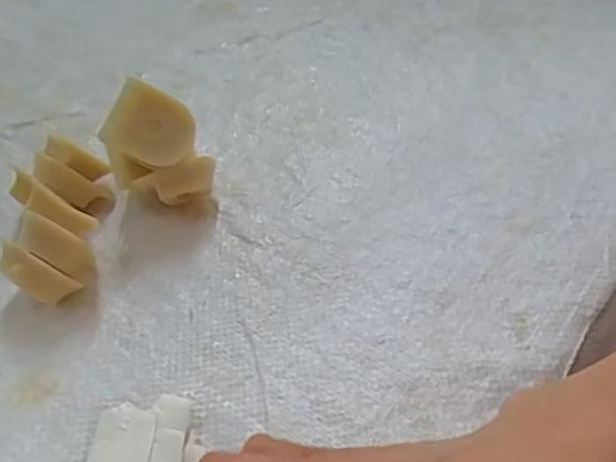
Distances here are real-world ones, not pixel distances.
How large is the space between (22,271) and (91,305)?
4.1 centimetres

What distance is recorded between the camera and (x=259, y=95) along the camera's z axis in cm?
47.5

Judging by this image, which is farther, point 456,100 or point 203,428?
point 456,100

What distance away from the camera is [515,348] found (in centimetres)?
30.9

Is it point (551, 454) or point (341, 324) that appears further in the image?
point (341, 324)

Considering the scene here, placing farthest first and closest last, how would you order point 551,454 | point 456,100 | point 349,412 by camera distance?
1. point 456,100
2. point 349,412
3. point 551,454

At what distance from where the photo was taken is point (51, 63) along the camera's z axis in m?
0.524

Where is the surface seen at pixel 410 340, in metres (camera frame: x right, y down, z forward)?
(0.050, 0.054, 0.316)

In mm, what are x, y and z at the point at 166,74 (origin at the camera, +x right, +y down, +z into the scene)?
(-111, -123, 507)

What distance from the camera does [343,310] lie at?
1.095 feet

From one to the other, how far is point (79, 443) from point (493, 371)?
191 mm

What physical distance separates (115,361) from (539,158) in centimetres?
28.0

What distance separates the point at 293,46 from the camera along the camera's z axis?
522 millimetres

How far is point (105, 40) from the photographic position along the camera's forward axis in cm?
55.0

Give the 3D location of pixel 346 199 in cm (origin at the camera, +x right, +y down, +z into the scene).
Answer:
(2.4, -1.9, 39.1)

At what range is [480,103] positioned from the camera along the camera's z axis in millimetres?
452

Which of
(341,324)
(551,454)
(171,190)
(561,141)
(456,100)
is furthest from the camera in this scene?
(456,100)

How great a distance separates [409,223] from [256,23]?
0.272 metres

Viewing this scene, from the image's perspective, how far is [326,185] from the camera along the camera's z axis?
400mm

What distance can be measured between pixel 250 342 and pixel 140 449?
7.5cm

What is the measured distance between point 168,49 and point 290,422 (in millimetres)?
359

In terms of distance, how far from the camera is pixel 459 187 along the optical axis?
394 millimetres
